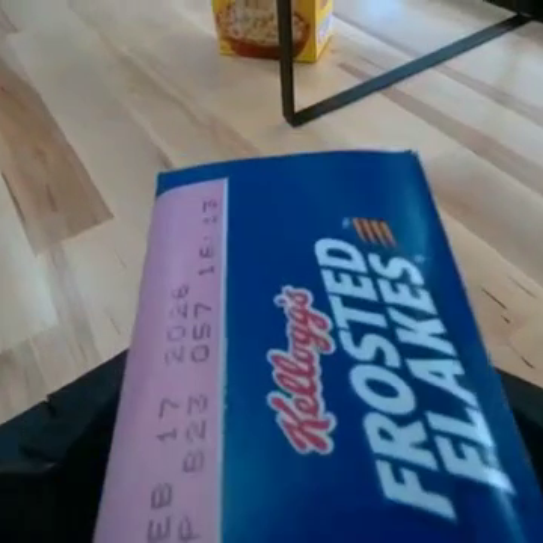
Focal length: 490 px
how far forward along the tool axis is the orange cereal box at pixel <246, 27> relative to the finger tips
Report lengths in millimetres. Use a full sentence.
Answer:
Along the gripper's pointing direction, the orange cereal box at pixel <246, 27> lies ahead of the fingertips by 274 millimetres.
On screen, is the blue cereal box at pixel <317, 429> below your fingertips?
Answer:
Yes.
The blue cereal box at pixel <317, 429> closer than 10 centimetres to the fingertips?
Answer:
yes
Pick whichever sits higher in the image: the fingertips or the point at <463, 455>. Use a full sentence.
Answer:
In the image, the fingertips appear higher than the point at <463, 455>.
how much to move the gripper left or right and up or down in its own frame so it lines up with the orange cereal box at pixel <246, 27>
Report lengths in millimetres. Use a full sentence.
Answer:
To center the orange cereal box at pixel <246, 27> on the tool axis, the gripper moves 10 millimetres to the left and 95 millimetres up.
